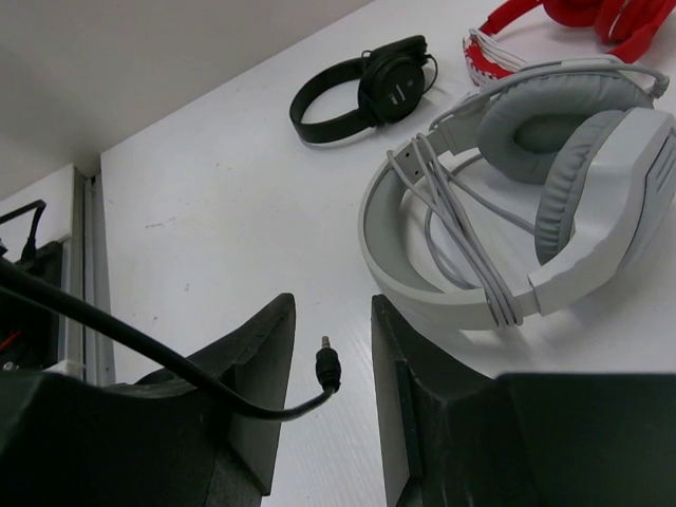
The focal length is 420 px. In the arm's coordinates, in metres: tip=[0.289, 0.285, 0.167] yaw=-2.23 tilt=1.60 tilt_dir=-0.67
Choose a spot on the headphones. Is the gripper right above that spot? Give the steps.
Headphones: at (388, 71)
Spot straight below the gripper: (409, 436)
Offset right in the picture ≈ 0.023 m, ignoring height (the point only appears left of the landing spot because of the viewpoint)
Offset up in the picture ≈ 0.326 m
Picture right, in the arm's axes = (cos(yaw), sin(yaw)) = (cos(-2.23), sin(-2.23)) = (-0.612, -0.790)
Picture up, in the arm's axes = (-sin(yaw), cos(yaw)) = (0.790, -0.612)
Move = offset right × picture right + offset up × picture up = 0.023 × (-0.612, -0.790) + 0.326 × (0.790, -0.612) = (0.243, -0.218) m
Goal = tip + move = (0.289, 0.285) + (0.243, -0.218) = (0.532, 0.067) m
Length of the move = √(0.243² + (-0.218)²) = 0.326 m
Lined up (within 0.02 m)? 0.326 ≥ 0.02, so no
